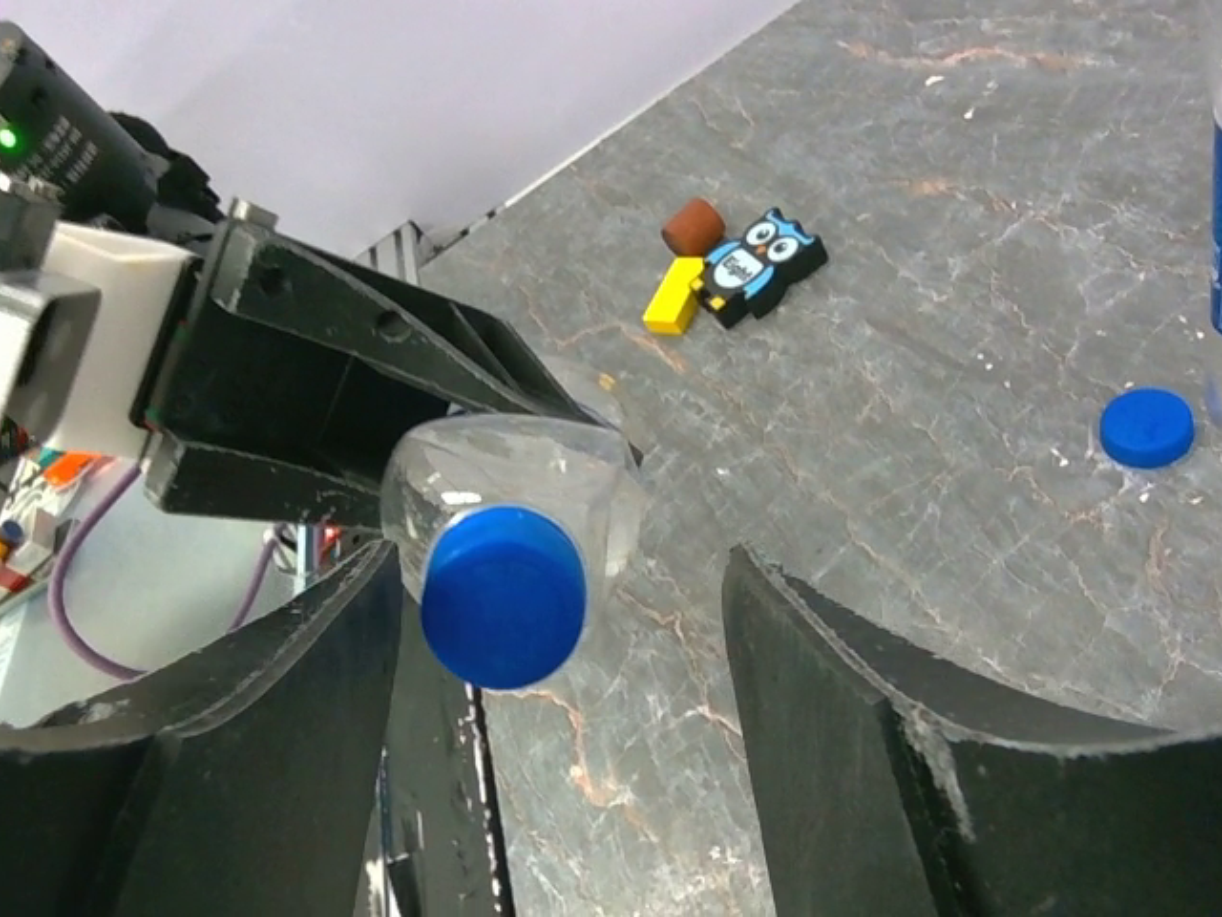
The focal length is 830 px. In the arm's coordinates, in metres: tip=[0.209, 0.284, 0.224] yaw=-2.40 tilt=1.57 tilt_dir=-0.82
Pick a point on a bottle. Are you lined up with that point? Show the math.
Bottle: at (505, 520)
Going straight down, the gripper lands at: (561, 554)
Gap right in the image ≈ -0.007 m
Gap up in the image ≈ 0.003 m
Image right, in the arm's axes = (cos(yaw), sin(yaw)) = (cos(-2.40), sin(-2.40)) = (-0.737, -0.675)
Image up, in the arm's axes = (-sin(yaw), cos(yaw)) = (0.675, -0.737)
Move = gap right × image right + gap up × image up = -0.007 × (-0.737, -0.675) + 0.003 × (0.675, -0.737) = (0.007, 0.003) m
New position = tip + move = (0.209, 0.284) + (0.007, 0.003) = (0.216, 0.287) m
Length of the move = √(0.007² + 0.003²) = 0.008 m
Lined up (within 0.02 m)? 0.008 < 0.02, so yes
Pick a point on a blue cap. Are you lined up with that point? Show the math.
Blue cap: at (505, 583)
Going straight down, the gripper lands at: (561, 554)
Gap right in the image ≈ -0.007 m
Gap up in the image ≈ -0.008 m
Image right, in the arm's axes = (cos(yaw), sin(yaw)) = (cos(-2.40), sin(-2.40)) = (-0.737, -0.675)
Image up, in the arm's axes = (-sin(yaw), cos(yaw)) = (0.675, -0.737)
Move = gap right × image right + gap up × image up = -0.007 × (-0.737, -0.675) + (-0.008) × (0.675, -0.737) = (0.000, 0.011) m
New position = tip + move = (0.209, 0.284) + (0.000, 0.011) = (0.209, 0.295) m
Length of the move = √(0.000² + 0.011²) = 0.011 m
Lined up (within 0.02 m)? 0.011 < 0.02, so yes
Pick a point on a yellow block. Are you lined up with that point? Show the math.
Yellow block: at (673, 306)
Going straight down, the gripper lands at: (561, 554)
Gap right in the image ≈ -0.044 m, after correcting for the viewing angle (in raw pixels, the point is right of the landing spot)
Gap up in the image ≈ 0.299 m
Image right, in the arm's axes = (cos(yaw), sin(yaw)) = (cos(-2.40), sin(-2.40)) = (-0.737, -0.675)
Image up, in the arm's axes = (-sin(yaw), cos(yaw)) = (0.675, -0.737)
Move = gap right × image right + gap up × image up = -0.044 × (-0.737, -0.675) + 0.299 × (0.675, -0.737) = (0.234, -0.191) m
New position = tip + move = (0.209, 0.284) + (0.234, -0.191) = (0.443, 0.093) m
Length of the move = √(0.234² + (-0.191)²) = 0.302 m
Lined up (within 0.02 m)? 0.302 ≥ 0.02, so no
